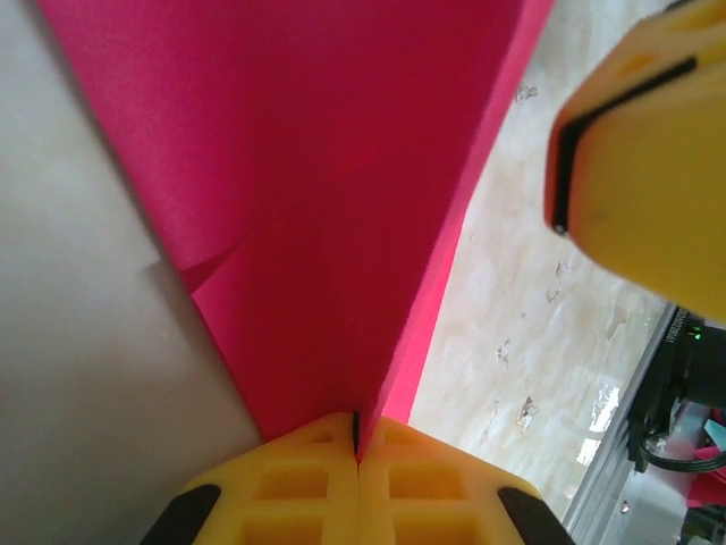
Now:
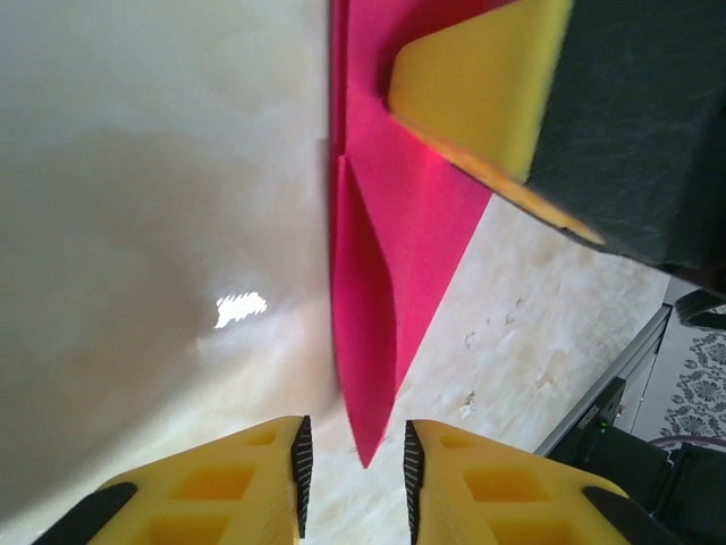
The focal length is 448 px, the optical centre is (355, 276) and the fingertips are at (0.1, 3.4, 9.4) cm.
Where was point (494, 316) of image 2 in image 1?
[529, 305]
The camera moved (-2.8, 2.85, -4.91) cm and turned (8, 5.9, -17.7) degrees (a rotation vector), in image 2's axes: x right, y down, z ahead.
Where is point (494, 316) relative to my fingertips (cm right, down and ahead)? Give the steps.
In image 1: (529, 305)
Lens distortion: small
Corrected for the turn = (529, 305) rotated by (-8, -5.9, 17.7) degrees = (456, 411)
Shift in y = 411 - 316 = 95 px
Pixels from centre = 411 - 276 = 135 px
Depth = (focal length * move down - pixels from centre * move ahead) / shift = (448 * 2.85 - 135 * (-4.91)) / 95 = (1276.8 - (-662.85)) / 95 = 1939.65 / 95 = 20.4 cm
Right of the camera = (x - centre x) * depth / focal length = (494 - 355) * 20.4 / 448 = 6.3 cm
Down from the camera = (y - centre y) * depth / focal length = (316 - 276) * 20.4 / 448 = 1.8 cm
Offset = (right, down, depth) - fingertips = (6.3, 1.8, 20.4) - (0.1, 3.4, 9.4) = (6.2, -1.6, 11.0) cm
Between the fingers? no
